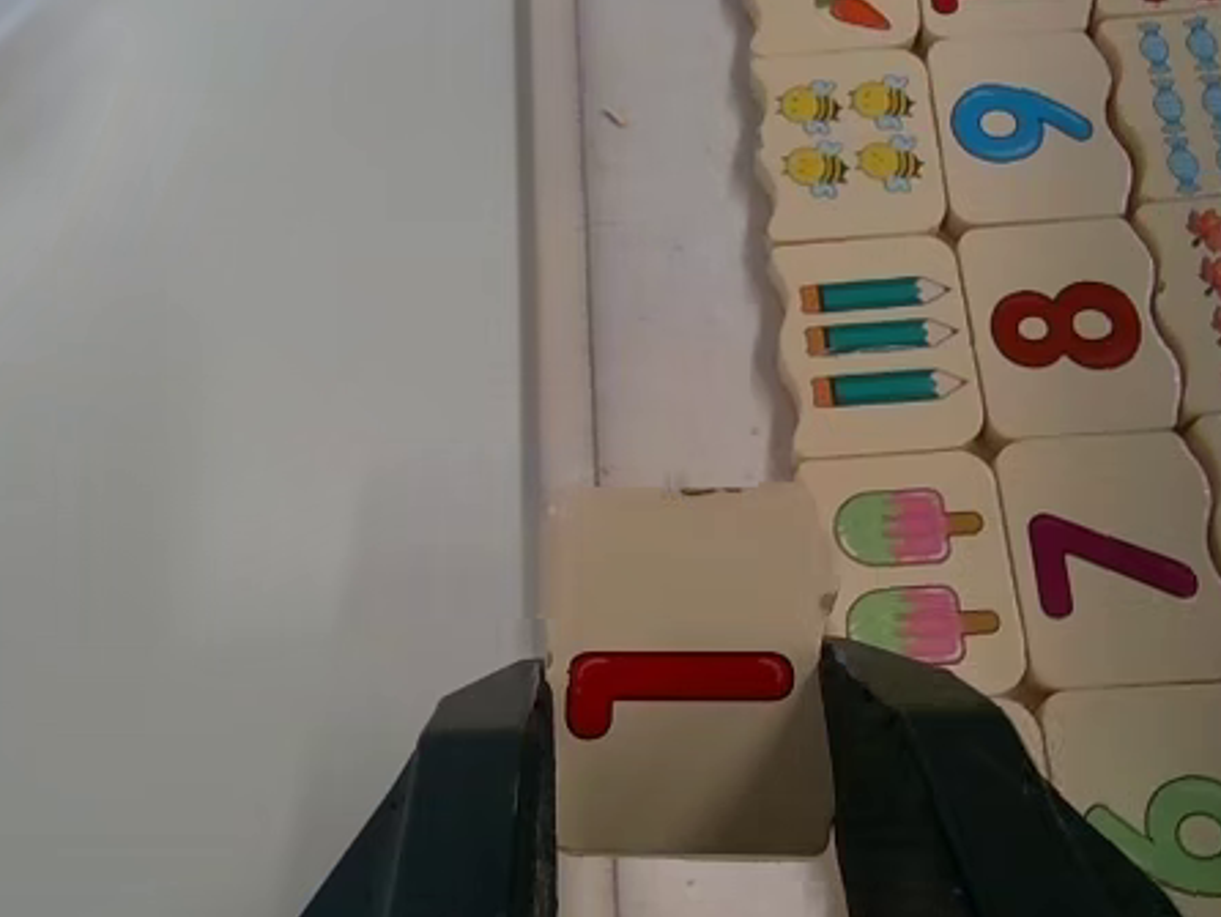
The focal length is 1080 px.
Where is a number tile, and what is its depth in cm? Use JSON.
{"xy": [1049, 286], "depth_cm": 16.0}
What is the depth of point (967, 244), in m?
0.163
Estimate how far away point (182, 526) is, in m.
0.164
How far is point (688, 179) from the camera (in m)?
0.175
